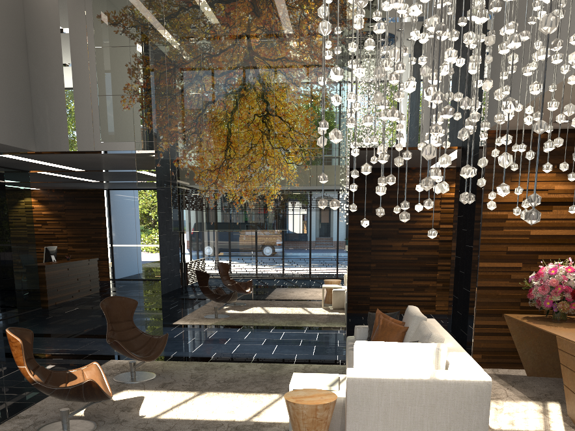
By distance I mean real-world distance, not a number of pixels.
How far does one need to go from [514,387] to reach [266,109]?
4444mm

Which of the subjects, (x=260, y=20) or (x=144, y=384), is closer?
(x=144, y=384)

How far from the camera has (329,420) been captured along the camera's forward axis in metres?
3.84

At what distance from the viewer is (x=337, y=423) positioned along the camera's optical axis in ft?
13.7

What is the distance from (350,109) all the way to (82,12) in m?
7.55

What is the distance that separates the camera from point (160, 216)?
8.50 meters

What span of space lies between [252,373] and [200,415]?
154 centimetres

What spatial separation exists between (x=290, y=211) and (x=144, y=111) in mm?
2346

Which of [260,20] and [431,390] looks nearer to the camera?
[431,390]

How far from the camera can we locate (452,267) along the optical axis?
8214 millimetres

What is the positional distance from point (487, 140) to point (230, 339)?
14.6 ft

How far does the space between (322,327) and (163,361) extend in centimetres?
245

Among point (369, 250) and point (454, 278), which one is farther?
point (369, 250)

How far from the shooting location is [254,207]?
744 cm

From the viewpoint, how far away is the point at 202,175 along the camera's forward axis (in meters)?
7.51

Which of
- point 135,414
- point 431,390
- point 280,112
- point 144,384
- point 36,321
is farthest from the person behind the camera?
point 36,321

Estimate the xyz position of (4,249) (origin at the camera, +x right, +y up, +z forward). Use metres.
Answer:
(-5.32, -0.65, 10.67)

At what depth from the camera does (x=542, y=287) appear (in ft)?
19.0

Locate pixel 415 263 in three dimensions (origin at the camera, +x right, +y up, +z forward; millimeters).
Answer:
(2488, -928, 10996)

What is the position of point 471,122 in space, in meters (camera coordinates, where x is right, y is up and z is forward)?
(0.66, 0.32, 2.13)

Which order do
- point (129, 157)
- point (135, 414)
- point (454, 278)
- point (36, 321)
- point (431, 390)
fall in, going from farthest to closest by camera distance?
point (36, 321) > point (129, 157) > point (454, 278) > point (135, 414) > point (431, 390)

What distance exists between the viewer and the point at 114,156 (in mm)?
9301

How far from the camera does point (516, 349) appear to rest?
6.64m
